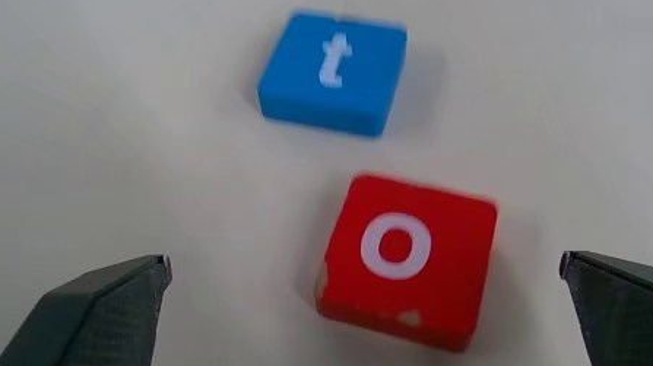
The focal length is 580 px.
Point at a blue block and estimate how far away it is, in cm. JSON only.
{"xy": [333, 70], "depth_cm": 13.7}
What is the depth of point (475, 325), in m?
0.106
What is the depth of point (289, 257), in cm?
12.5
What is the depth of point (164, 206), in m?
0.132
